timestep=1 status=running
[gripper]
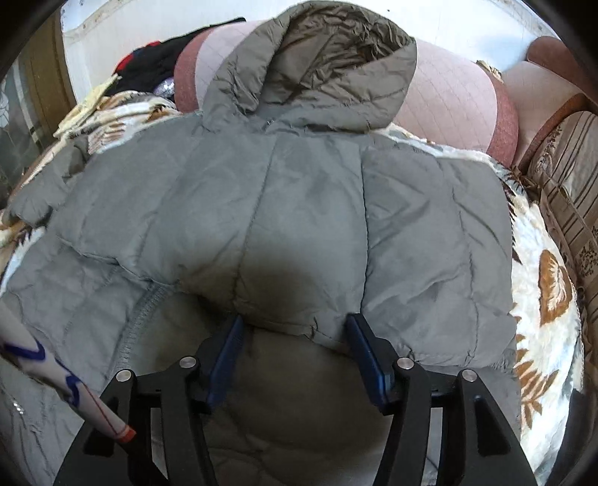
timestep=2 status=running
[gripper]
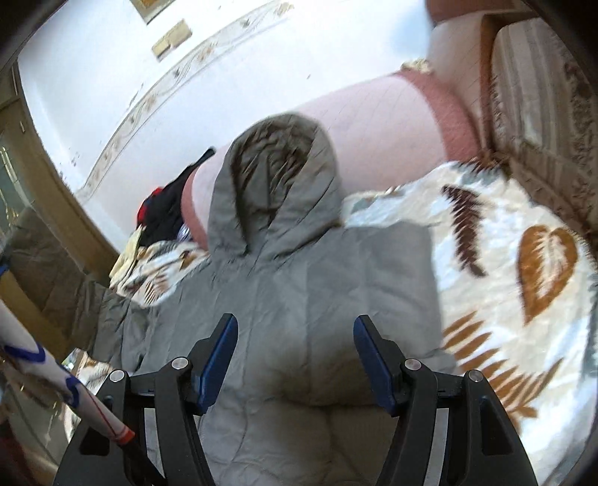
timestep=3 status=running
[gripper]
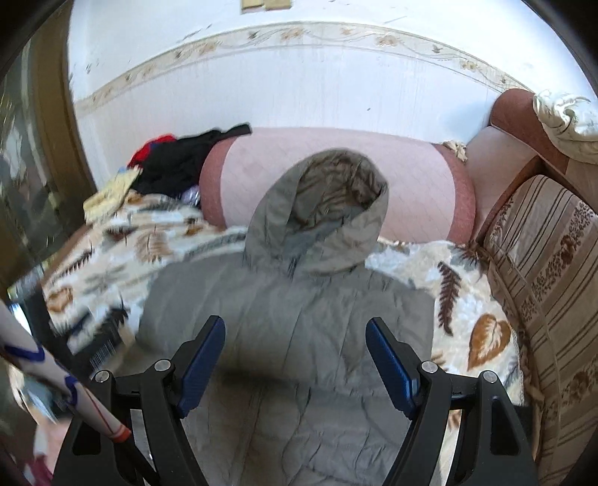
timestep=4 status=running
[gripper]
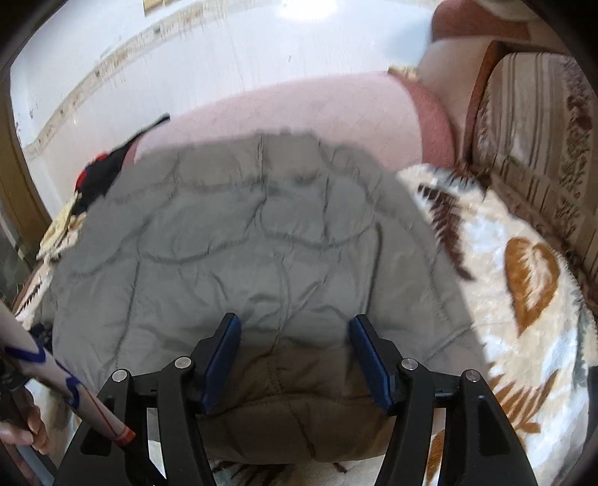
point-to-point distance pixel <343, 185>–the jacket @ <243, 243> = 0.10 m
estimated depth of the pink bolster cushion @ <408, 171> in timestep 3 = 0.50 m
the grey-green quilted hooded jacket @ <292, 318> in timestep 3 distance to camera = 0.32 m
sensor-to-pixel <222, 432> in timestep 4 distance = 0.07 m
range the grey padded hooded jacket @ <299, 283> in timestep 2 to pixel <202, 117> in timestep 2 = 0.73 m
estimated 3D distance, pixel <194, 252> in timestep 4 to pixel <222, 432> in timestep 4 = 0.10 m
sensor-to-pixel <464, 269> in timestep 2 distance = 0.22 m
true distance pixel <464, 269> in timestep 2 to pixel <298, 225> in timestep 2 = 0.25 m
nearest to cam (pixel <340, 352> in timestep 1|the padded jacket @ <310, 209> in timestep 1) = pixel <340, 352> in timestep 1
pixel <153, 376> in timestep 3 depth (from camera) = 0.06 m
